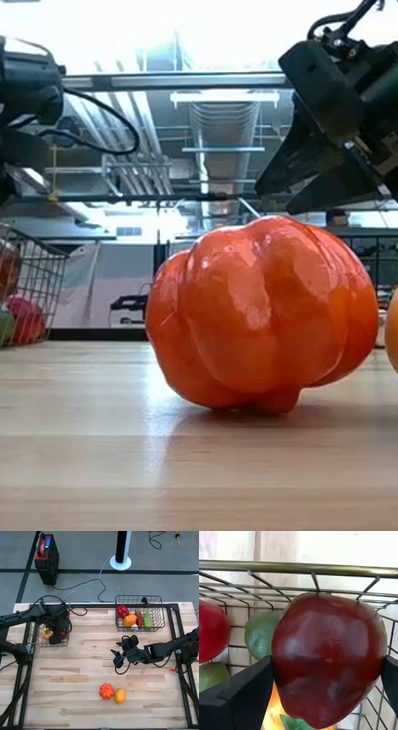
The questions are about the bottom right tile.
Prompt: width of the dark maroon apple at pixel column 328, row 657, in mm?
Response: 62 millimeters wide.

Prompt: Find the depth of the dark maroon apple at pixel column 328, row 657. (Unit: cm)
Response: 8.6 centimeters from the camera.

